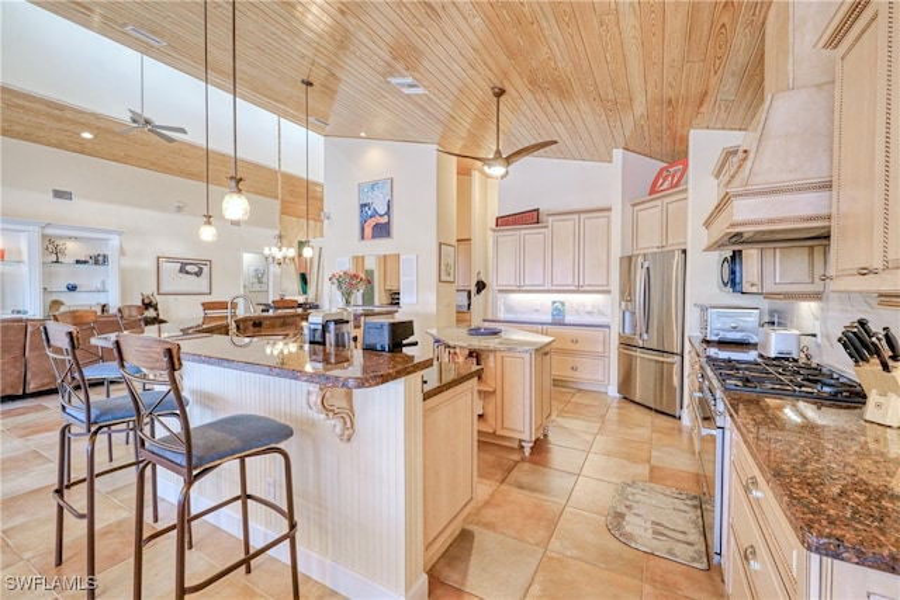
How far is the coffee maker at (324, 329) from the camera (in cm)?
191.2
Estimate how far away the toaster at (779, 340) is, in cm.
247.1
